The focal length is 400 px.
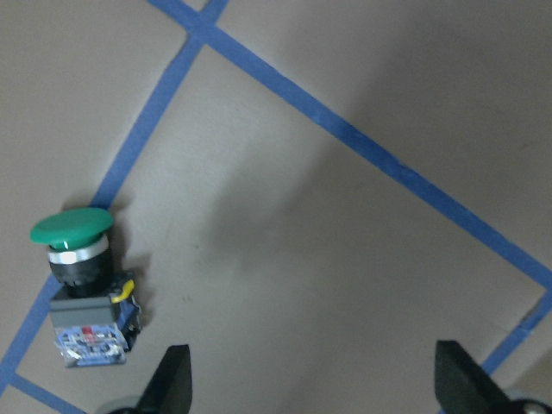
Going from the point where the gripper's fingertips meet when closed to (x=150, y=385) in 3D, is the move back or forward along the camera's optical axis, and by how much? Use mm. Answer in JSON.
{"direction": "back", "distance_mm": 42}

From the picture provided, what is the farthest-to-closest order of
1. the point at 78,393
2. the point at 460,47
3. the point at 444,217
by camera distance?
the point at 78,393
the point at 444,217
the point at 460,47

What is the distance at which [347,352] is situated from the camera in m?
0.243

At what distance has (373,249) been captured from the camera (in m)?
0.227

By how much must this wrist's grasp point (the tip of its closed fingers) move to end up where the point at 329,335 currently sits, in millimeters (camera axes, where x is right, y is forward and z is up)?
(18, 80, -19)

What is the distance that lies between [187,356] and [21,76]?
0.170 m

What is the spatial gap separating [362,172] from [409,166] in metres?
0.025

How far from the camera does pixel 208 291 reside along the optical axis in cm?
23.4

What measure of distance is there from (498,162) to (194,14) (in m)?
0.176

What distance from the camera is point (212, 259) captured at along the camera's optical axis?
0.751 feet

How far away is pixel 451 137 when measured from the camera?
0.212 m

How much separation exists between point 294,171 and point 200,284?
0.280 feet

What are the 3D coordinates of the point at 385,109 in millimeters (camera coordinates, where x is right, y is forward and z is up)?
(56, 208, 52)

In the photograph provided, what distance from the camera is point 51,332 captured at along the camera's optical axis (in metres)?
0.240

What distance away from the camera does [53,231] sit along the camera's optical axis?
0.625 feet

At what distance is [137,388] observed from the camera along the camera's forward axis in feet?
0.820

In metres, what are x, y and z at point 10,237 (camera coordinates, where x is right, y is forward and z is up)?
(-0.152, 0.226, -0.016)

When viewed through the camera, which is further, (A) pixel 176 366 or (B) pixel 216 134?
(B) pixel 216 134

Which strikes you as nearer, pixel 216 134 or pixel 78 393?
pixel 216 134

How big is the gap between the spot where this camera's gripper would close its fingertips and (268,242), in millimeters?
78

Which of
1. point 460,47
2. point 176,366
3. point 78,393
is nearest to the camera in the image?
point 176,366

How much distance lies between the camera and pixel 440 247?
0.743ft

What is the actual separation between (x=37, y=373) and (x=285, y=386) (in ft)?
0.505

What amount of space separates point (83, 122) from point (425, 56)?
180 mm

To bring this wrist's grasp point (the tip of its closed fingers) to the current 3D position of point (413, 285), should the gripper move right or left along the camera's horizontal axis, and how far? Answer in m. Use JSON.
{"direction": "right", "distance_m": 0.066}

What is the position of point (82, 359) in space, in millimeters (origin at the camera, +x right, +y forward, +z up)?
(-103, 209, -79)

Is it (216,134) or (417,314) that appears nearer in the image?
(216,134)
